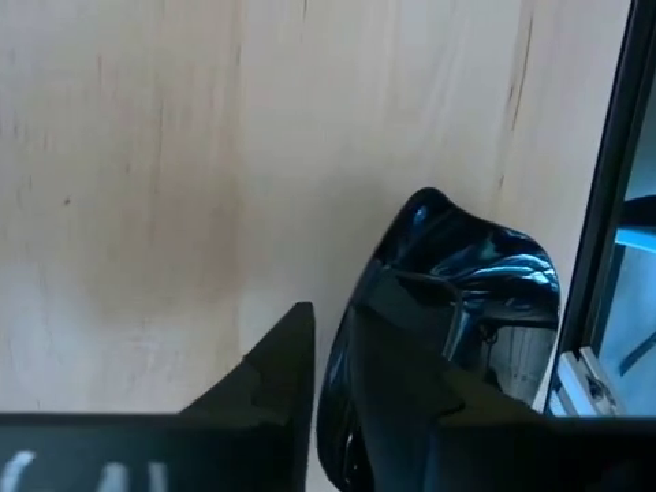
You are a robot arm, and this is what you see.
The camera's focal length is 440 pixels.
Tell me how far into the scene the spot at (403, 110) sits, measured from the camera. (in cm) It's about 13.2 centimeters away.
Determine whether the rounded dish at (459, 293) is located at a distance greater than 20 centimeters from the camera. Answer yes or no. No
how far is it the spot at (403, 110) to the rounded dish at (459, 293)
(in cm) That's roughly 5.6 centimeters.
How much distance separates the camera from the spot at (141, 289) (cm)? Looks like 11.5 centimeters.
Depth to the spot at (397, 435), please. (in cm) It's roughly 7.2 centimeters from the lens.
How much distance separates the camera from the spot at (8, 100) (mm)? The camera is 90 millimeters from the spot at (8, 100).
